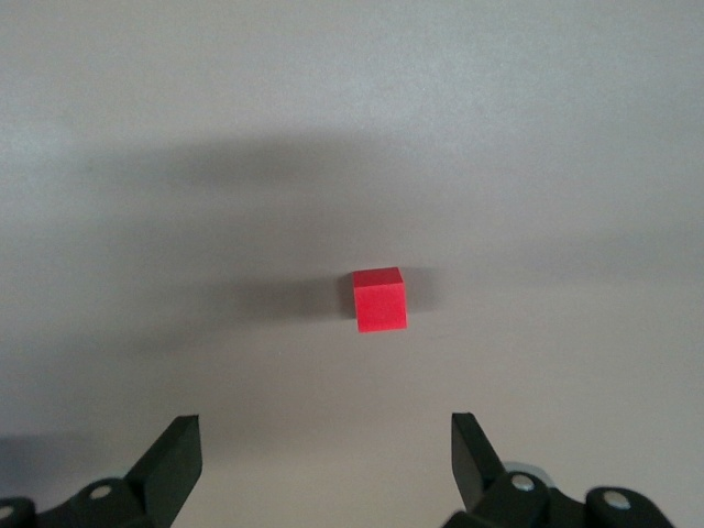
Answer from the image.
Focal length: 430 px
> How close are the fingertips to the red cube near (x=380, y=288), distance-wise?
Approx. 144 mm
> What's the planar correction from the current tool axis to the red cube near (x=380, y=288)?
Right 30 mm, then up 28 mm
